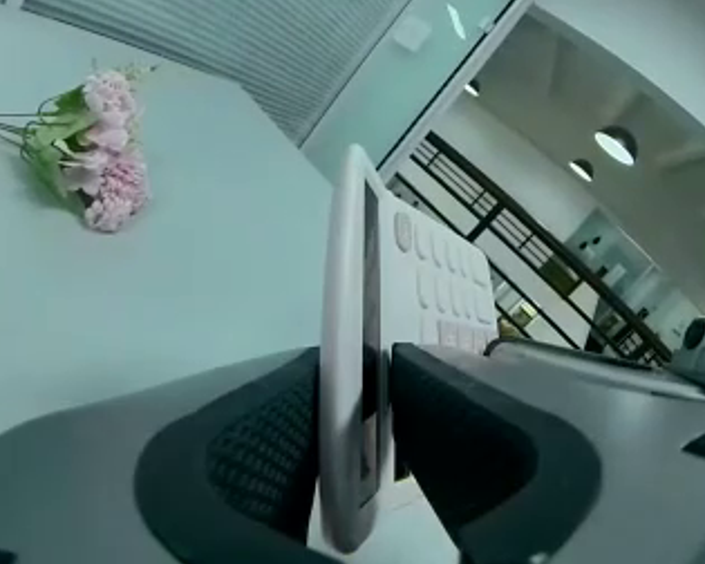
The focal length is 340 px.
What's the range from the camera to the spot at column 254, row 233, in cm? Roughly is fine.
44 centimeters.

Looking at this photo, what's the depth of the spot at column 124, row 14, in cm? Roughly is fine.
50 centimeters.

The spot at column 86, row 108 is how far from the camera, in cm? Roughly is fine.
22 centimeters.

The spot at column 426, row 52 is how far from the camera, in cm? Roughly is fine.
149 centimeters.

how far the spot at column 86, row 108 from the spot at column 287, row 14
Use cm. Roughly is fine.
84 centimeters.

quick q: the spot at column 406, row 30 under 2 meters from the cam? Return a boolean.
True

